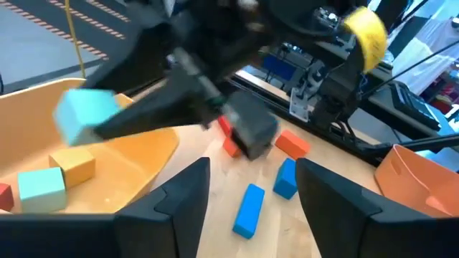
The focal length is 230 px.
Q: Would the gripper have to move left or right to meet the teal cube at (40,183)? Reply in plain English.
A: The teal cube at (40,183)? left.
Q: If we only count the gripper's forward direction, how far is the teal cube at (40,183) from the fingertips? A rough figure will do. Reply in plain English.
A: Around 8 cm forward.
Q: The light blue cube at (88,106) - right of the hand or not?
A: nope
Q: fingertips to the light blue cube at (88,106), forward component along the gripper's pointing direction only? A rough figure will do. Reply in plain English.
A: 6 cm or so.
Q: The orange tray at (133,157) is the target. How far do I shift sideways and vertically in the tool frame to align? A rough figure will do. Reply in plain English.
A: To center the orange tray at (133,157) on the tool axis, the gripper moves 13 cm left and 7 cm down.
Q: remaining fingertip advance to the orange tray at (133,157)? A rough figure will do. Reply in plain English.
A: 16 cm or so.
